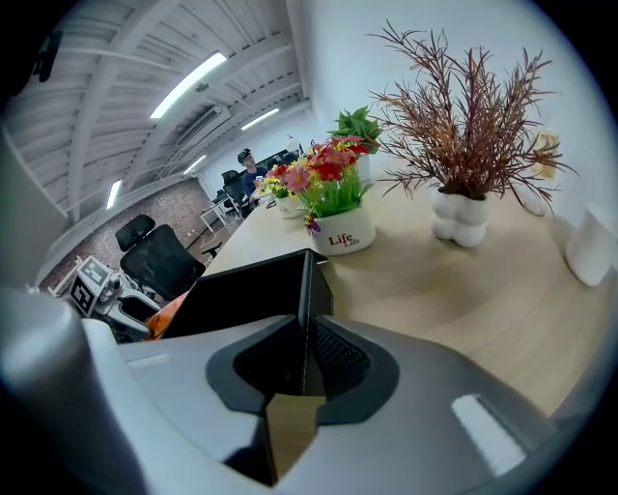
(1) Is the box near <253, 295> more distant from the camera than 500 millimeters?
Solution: No.
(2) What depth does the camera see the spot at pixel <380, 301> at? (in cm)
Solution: 17.0 centimeters.
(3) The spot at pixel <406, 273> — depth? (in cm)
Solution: 18.3 centimeters.
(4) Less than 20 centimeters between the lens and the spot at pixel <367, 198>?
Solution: No.
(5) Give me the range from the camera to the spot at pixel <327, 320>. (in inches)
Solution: 3.7 inches.
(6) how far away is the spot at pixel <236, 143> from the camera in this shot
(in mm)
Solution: 3785 millimeters.
